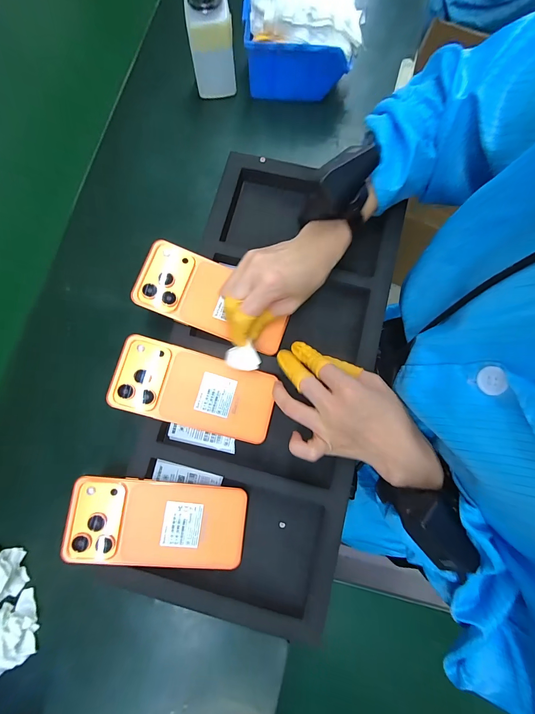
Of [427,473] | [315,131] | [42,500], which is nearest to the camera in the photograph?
[427,473]

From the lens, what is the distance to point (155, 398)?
30.4 cm

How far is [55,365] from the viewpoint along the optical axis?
35.8cm

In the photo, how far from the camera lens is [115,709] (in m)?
0.28

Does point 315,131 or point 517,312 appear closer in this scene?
point 517,312

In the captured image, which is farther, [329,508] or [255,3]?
[255,3]

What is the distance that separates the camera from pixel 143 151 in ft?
1.38

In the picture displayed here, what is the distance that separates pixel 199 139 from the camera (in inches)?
16.89

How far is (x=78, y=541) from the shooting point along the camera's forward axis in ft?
0.87

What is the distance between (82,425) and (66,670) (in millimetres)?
243

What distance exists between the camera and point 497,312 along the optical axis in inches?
8.31

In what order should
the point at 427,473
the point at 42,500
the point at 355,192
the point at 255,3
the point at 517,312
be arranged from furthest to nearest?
the point at 255,3, the point at 42,500, the point at 355,192, the point at 427,473, the point at 517,312

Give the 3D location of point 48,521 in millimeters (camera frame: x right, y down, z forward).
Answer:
(-235, 179, 315)

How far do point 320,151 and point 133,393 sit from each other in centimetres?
40.6

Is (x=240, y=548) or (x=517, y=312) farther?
(x=240, y=548)

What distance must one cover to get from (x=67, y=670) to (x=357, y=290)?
1.630ft

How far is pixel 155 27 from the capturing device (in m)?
0.48

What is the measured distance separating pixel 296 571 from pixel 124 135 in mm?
559

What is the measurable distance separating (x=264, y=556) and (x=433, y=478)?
17.5 cm

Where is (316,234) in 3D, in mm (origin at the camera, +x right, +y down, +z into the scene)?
(48, -116, 309)

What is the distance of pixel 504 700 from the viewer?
0.24m

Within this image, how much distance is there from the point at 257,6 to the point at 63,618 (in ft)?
2.29

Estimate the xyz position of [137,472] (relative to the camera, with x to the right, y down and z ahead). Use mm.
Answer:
(-131, 118, 300)
